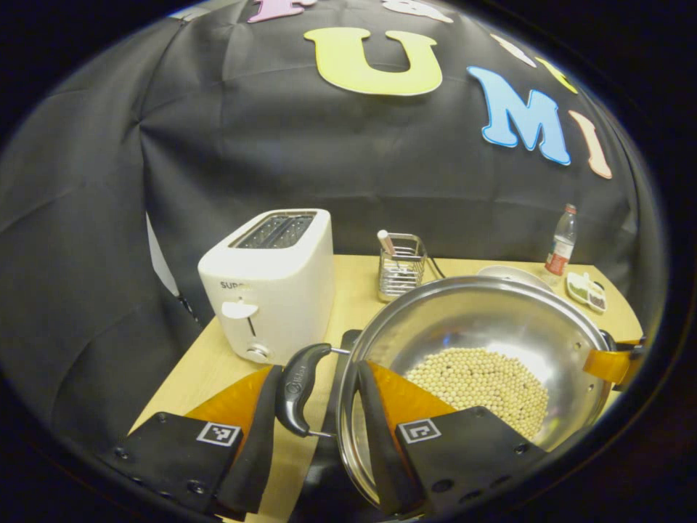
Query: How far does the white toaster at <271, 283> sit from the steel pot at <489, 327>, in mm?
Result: 249
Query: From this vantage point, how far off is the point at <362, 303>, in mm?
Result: 420
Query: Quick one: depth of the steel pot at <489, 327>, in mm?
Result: 228
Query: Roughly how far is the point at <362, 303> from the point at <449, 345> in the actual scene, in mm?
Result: 215
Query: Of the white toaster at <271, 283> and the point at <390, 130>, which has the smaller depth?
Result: white toaster at <271, 283>
